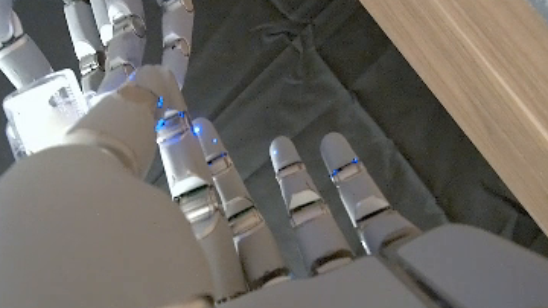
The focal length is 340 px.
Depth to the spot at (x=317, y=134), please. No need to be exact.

54 centimeters

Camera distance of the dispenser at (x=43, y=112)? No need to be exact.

15 centimeters

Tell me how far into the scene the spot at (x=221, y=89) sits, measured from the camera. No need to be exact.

56 centimeters

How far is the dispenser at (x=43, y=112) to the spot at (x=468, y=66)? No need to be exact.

35 centimeters

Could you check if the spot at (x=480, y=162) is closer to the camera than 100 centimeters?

yes

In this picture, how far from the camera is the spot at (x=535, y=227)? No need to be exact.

48 centimeters

